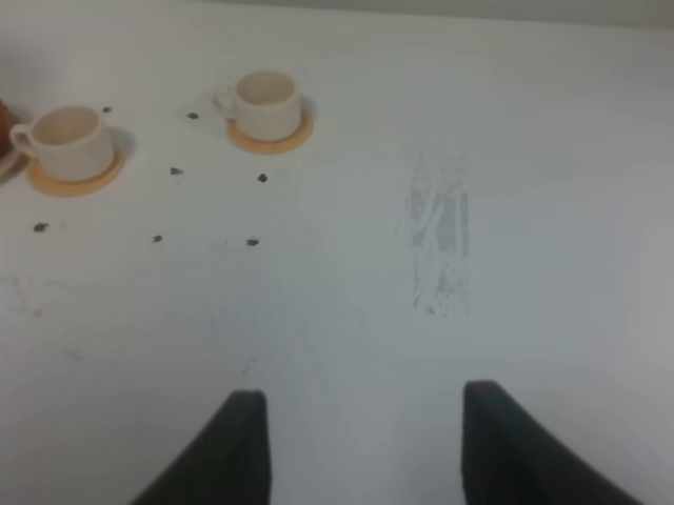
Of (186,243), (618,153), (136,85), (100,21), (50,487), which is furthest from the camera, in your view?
(100,21)

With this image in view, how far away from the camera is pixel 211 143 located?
1.769ft

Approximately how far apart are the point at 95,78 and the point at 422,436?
46.2 centimetres

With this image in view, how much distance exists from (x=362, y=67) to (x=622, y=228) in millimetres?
290

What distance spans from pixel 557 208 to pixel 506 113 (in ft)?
0.415

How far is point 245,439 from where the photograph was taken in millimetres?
98

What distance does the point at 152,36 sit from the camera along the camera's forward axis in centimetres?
66.1

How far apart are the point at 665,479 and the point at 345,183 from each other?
292 millimetres

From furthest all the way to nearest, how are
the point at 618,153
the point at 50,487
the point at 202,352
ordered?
the point at 618,153, the point at 202,352, the point at 50,487

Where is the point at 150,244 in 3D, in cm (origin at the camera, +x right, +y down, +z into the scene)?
(-13.3, -0.9, 45.8)

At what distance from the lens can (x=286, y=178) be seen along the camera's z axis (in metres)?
0.507

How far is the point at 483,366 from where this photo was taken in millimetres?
384

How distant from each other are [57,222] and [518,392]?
34.6 centimetres

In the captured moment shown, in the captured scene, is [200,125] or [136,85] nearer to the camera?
[200,125]

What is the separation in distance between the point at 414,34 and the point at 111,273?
40.4cm

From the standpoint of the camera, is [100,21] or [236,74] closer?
[236,74]

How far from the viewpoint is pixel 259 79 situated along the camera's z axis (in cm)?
53.5

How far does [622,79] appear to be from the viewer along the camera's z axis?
59.6 cm

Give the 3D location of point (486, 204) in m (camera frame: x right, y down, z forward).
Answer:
(0.115, -0.039, 0.482)

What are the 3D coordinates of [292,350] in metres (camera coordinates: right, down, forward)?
(-0.026, 0.059, 0.394)

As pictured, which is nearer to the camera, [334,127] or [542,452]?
[542,452]

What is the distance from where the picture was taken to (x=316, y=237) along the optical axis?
46.1cm

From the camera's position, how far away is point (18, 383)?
15.00 inches
